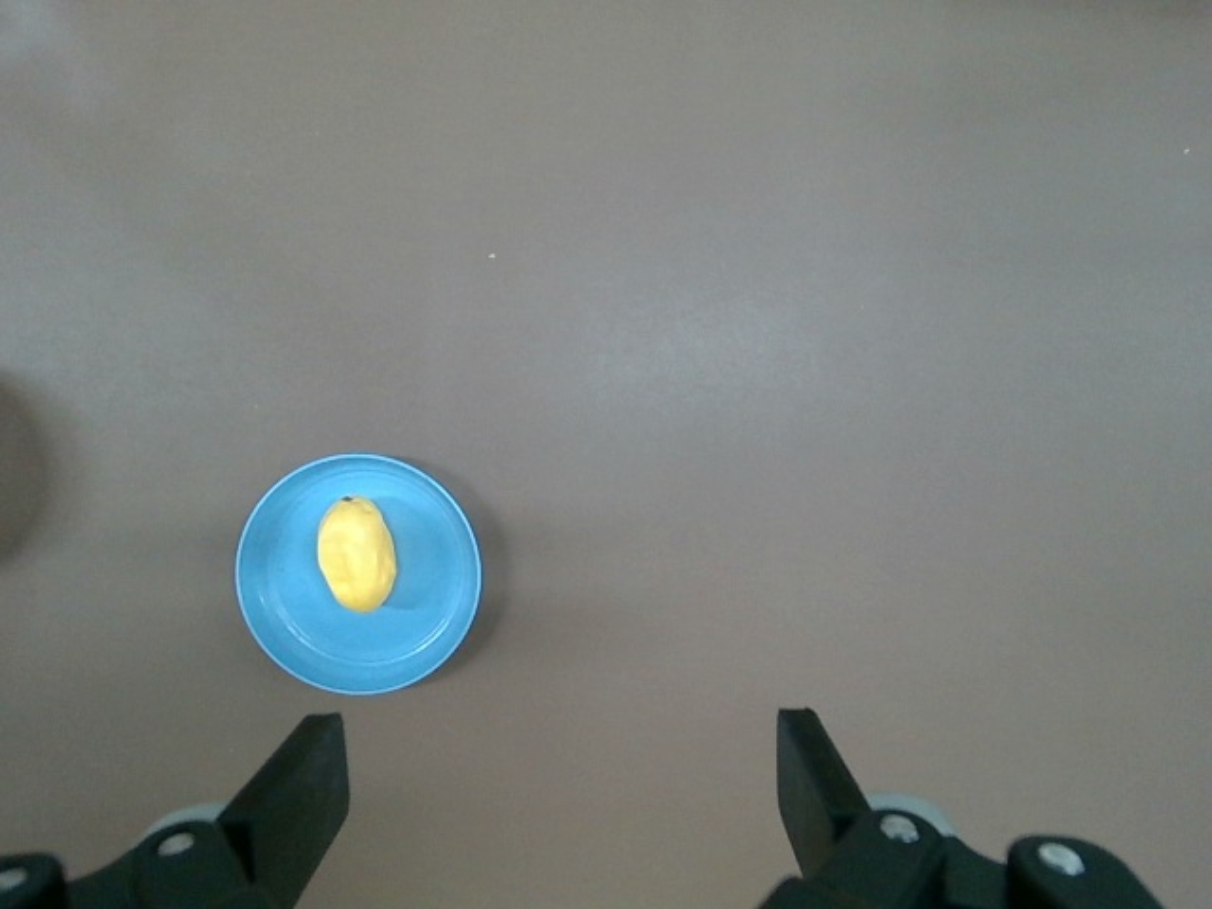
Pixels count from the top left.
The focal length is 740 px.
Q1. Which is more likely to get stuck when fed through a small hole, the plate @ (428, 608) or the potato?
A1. the plate

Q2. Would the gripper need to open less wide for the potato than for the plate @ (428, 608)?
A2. yes

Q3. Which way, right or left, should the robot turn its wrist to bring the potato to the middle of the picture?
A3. left

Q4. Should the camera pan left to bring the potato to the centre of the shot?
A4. yes

